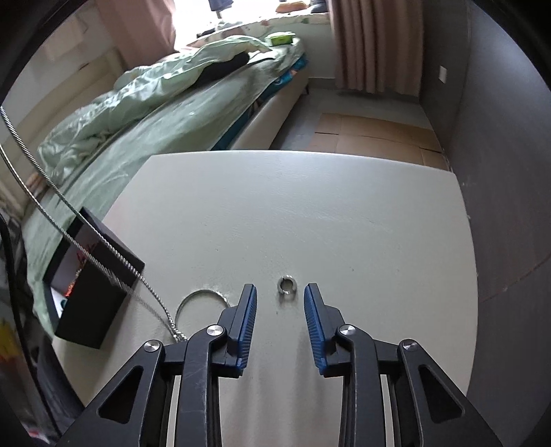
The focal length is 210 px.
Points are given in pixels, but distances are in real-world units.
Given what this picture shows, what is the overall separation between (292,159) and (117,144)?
536mm

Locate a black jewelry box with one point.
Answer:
(91, 285)

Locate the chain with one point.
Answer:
[119,257]

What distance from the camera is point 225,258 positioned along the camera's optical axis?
0.163 m

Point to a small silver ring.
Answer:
(286, 285)

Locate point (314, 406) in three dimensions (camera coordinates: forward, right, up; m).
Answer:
(0.094, 0.021, -0.100)

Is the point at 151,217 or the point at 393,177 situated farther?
the point at 151,217

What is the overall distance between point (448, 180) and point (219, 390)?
10.32 inches

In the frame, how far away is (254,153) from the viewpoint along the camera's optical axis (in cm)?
22.7

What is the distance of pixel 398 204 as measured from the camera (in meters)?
0.154

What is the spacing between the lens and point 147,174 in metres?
0.264

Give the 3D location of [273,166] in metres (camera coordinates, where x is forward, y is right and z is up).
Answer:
(0.208, -0.005, 0.071)

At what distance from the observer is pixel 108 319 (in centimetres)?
14.5

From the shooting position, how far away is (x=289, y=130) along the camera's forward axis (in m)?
1.022

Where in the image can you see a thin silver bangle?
[201, 297]

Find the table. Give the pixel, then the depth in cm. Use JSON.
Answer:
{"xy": [309, 213], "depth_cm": 16.8}

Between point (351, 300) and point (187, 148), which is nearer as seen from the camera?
point (351, 300)

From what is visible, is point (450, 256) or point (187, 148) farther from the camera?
point (187, 148)

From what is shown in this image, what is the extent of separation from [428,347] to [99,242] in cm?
24.9

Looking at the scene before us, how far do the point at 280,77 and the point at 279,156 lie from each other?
0.822 metres

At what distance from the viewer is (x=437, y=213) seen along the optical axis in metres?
0.140

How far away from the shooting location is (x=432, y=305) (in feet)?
0.352
